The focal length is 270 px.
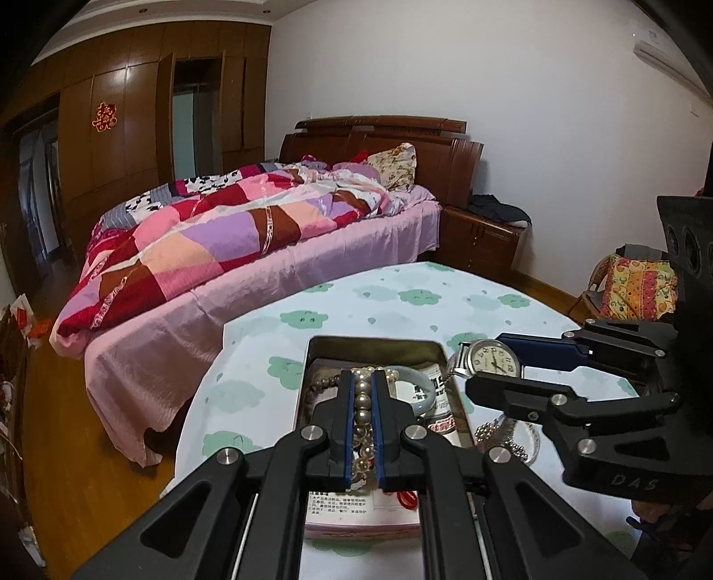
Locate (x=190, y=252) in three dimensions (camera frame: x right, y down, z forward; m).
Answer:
(-0.505, -0.163, 0.695)

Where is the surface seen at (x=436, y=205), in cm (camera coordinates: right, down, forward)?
(48.7, -64.3, 160.8)

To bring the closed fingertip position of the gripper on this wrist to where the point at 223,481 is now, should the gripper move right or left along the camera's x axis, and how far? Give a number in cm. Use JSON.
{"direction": "left", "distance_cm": 3.5}

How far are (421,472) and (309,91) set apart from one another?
10.462 ft

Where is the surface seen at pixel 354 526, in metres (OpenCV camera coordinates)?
(-0.003, 0.135, 0.130)

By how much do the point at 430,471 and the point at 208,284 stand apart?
81.7 cm

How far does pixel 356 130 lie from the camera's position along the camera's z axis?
1990mm

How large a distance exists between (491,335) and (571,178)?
5.563 feet

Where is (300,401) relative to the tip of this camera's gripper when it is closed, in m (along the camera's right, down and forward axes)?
(-0.050, 0.045, 0.091)

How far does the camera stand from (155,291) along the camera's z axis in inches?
23.86

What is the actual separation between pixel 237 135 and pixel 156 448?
326.3 cm

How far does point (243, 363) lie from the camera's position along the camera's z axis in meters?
0.30

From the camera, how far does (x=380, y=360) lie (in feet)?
1.02

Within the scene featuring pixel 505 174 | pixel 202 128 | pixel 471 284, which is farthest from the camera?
pixel 202 128

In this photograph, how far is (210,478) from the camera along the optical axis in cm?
5.4

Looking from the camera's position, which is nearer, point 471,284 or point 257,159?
point 471,284

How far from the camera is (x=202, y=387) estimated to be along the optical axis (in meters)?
0.29

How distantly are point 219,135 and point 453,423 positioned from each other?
3.42 meters

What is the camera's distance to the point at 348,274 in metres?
1.12

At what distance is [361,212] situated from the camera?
49.84 inches

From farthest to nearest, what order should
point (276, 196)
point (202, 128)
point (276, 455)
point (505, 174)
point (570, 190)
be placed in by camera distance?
point (202, 128)
point (505, 174)
point (570, 190)
point (276, 196)
point (276, 455)

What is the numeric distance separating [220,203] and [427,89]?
5.707 feet

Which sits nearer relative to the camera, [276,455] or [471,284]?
[276,455]

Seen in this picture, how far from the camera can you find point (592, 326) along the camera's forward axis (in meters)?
0.12

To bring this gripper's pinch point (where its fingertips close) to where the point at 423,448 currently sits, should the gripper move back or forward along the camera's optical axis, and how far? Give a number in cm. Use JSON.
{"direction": "back", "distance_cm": 6.0}

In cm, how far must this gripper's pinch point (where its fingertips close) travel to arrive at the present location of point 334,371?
17.9
